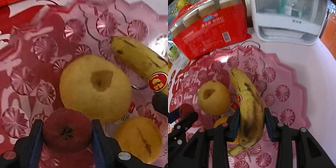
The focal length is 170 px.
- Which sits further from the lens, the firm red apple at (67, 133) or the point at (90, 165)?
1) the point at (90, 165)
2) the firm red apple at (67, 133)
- 1) the point at (90, 165)
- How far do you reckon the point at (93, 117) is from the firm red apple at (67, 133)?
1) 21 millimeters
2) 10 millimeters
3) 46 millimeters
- 3) 46 millimeters
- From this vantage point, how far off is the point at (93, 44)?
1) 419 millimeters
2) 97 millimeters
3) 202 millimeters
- 3) 202 millimeters
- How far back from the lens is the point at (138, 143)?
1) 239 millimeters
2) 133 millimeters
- 2) 133 millimeters
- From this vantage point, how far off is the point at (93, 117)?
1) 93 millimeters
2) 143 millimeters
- 2) 143 millimeters
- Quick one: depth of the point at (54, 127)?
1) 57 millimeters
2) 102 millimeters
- 2) 102 millimeters
